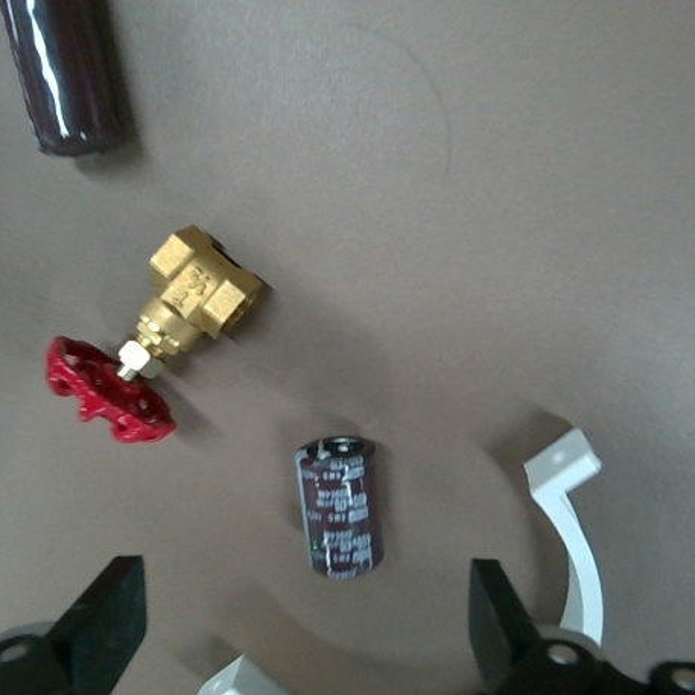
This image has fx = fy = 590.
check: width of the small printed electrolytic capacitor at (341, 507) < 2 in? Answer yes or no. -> yes
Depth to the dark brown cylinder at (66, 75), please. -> approximately 7.6 in
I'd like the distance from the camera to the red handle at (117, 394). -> approximately 8.1 in
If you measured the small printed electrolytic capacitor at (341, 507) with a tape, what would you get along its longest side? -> approximately 2.1 in
